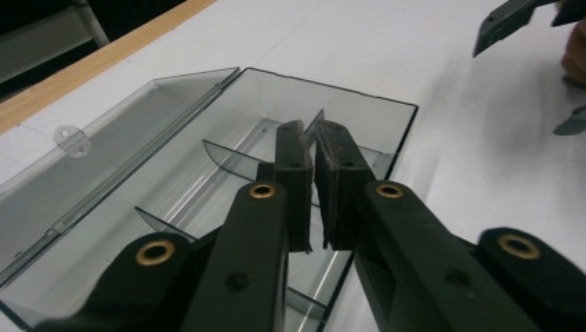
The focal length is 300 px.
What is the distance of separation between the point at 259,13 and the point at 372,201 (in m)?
0.381

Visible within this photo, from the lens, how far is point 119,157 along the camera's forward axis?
0.755 ft

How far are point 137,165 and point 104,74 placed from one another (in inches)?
8.62

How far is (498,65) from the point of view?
0.878 feet

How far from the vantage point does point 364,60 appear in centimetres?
29.4

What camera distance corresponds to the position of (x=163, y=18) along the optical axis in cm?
45.4

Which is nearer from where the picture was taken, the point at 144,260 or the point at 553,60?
the point at 144,260

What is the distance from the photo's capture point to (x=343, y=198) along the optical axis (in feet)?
0.283

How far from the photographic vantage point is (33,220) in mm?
196

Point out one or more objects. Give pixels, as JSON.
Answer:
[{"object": "box wall", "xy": [401, 133]}]

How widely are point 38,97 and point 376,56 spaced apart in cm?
37.1

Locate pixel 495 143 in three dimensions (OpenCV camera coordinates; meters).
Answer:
(0.142, -0.017, 0.209)

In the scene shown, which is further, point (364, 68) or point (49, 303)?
point (364, 68)

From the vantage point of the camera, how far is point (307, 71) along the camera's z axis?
0.949 ft

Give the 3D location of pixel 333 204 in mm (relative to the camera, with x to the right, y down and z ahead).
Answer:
(12, 11, 88)

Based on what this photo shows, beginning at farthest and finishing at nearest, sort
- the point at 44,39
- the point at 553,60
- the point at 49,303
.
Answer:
1. the point at 44,39
2. the point at 553,60
3. the point at 49,303

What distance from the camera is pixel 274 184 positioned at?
8.1cm

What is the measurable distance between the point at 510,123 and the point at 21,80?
1.817m
